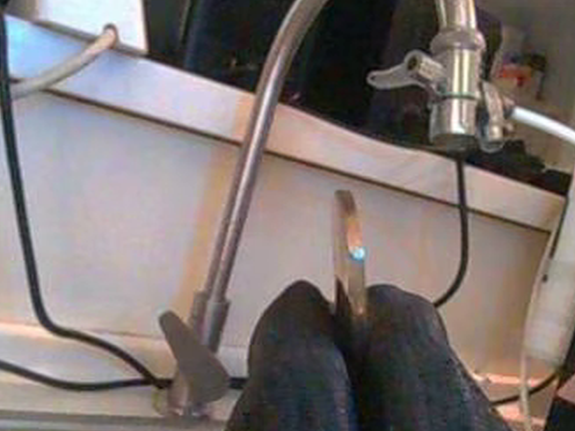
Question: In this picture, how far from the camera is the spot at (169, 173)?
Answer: 539 millimetres

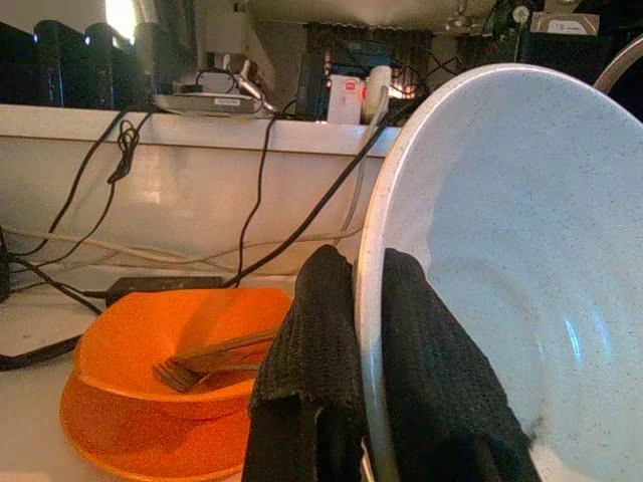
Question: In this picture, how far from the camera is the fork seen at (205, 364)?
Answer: 363 millimetres

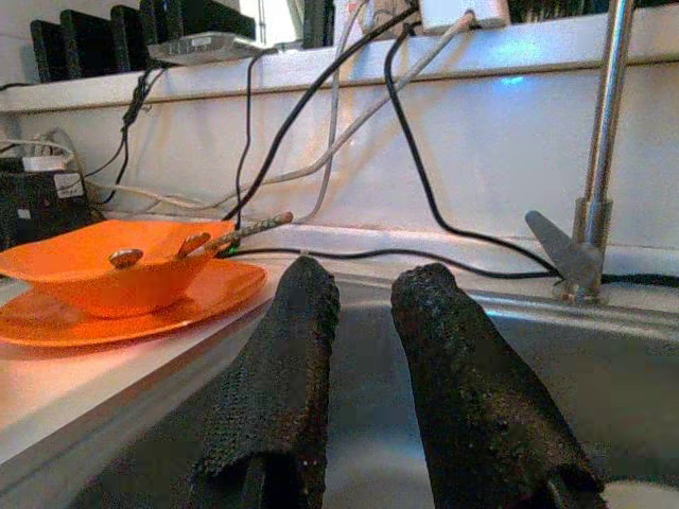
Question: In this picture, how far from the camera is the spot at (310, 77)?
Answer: 471 millimetres

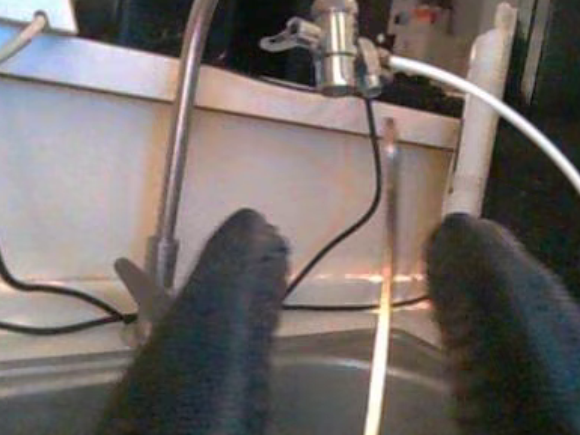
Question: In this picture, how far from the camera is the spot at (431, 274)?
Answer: 98 millimetres

